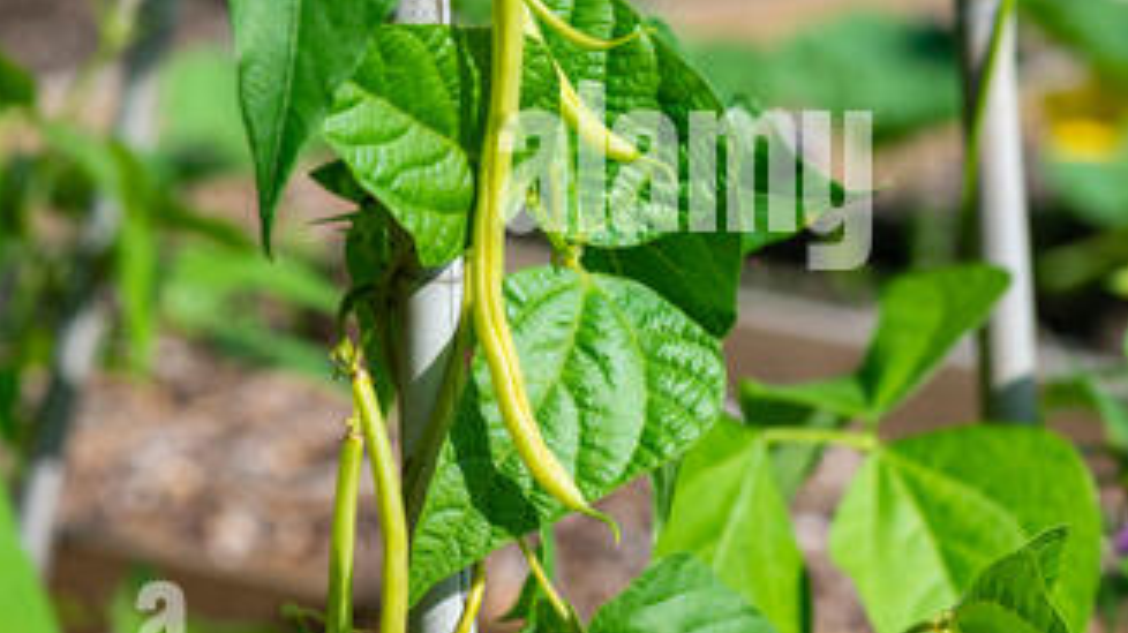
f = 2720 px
Tell me the width of the background leaf at (x=960, y=527) in the real world. Answer in inches. Reply in plain English. 2.6 inches wide.
which of the green stem at (x=1001, y=8) and the large green leaf at (x=659, y=122) does the camera see from farther away
Reply in plain English. I'd go with the green stem.
